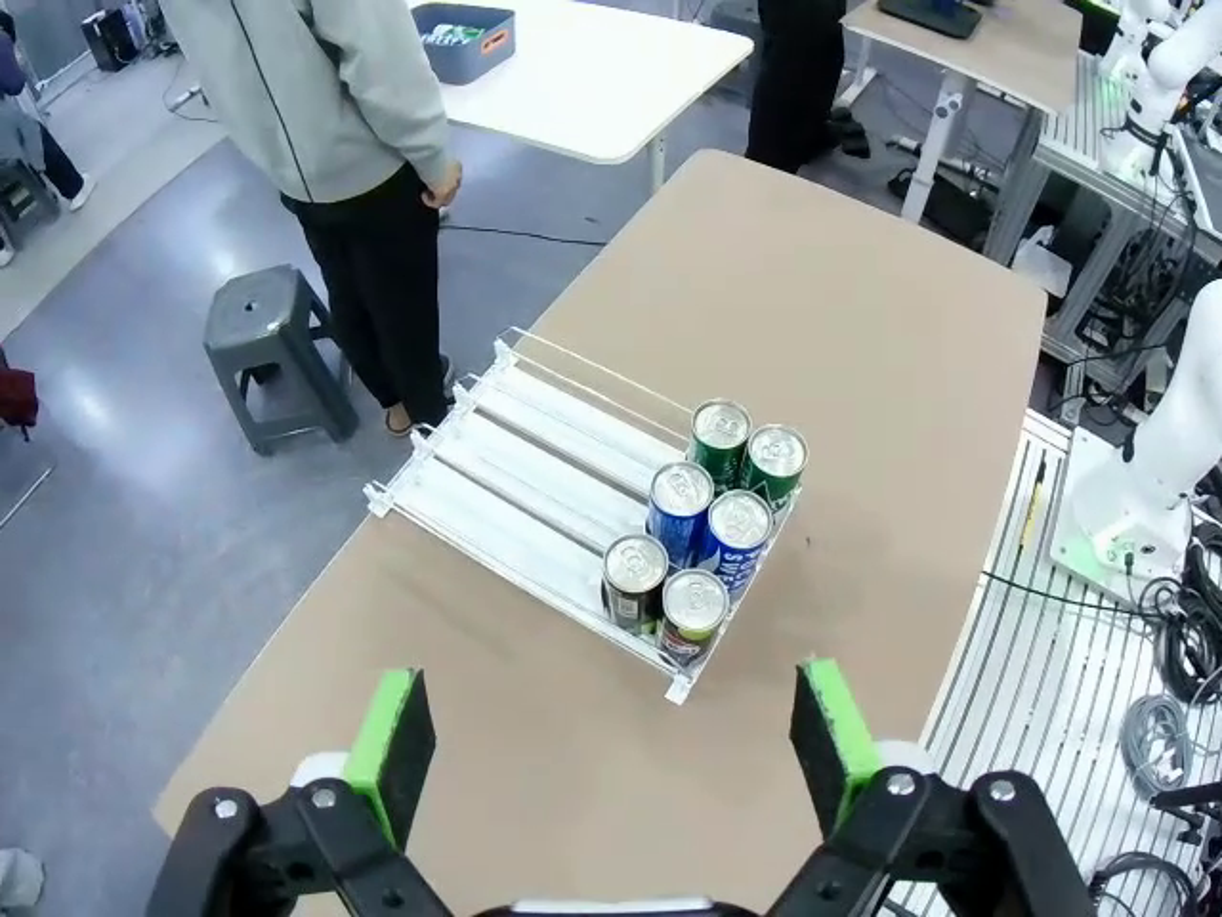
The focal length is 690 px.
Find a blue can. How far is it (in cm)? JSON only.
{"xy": [680, 491], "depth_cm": 55.1}
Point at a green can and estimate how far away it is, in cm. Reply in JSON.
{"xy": [718, 421], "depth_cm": 58.6}
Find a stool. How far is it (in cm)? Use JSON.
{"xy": [260, 329], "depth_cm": 149.4}
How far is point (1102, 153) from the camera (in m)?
1.327
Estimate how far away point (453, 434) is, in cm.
74.6
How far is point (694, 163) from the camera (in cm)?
101.1
